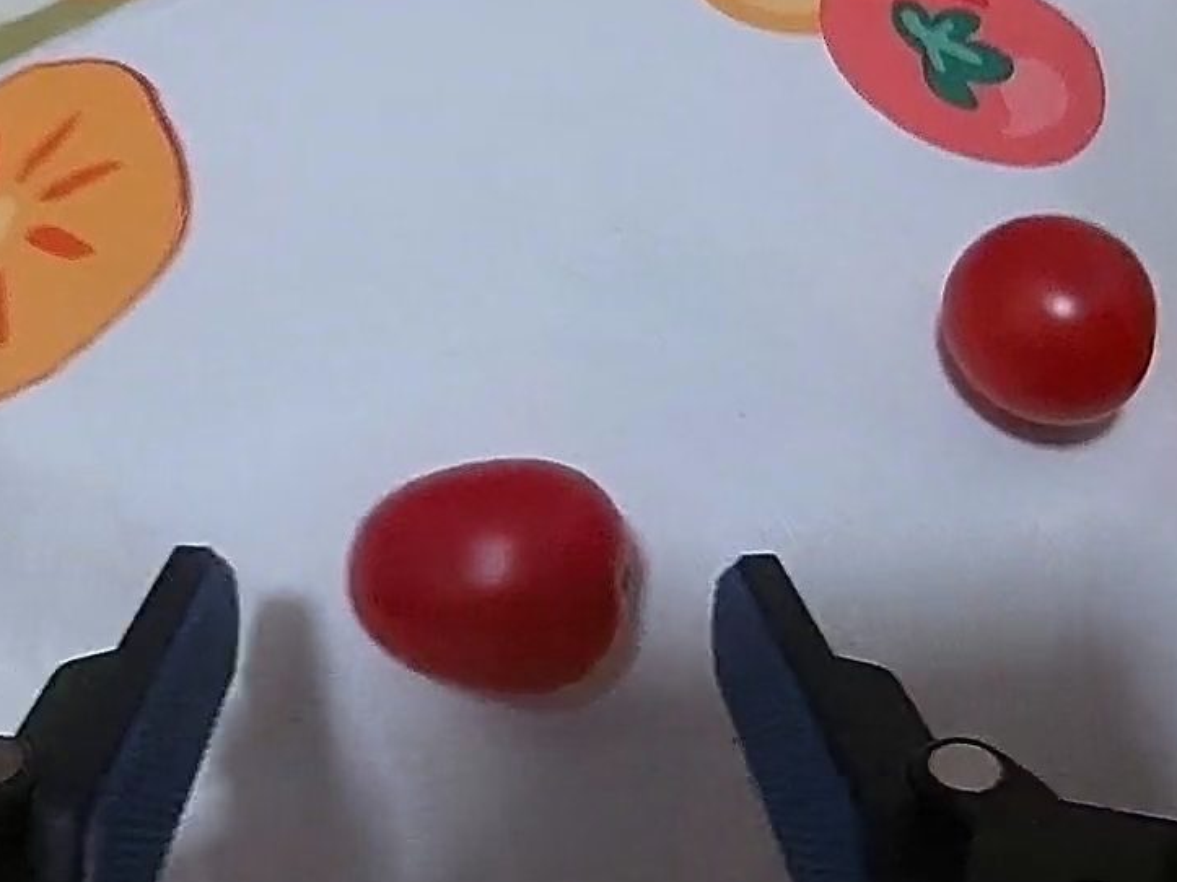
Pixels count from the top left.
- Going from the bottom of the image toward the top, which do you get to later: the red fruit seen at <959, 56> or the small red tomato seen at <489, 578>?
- The red fruit.
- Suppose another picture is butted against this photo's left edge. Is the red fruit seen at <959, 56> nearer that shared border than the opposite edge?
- No.
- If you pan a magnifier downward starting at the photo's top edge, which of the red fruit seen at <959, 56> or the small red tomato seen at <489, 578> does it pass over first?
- The red fruit.
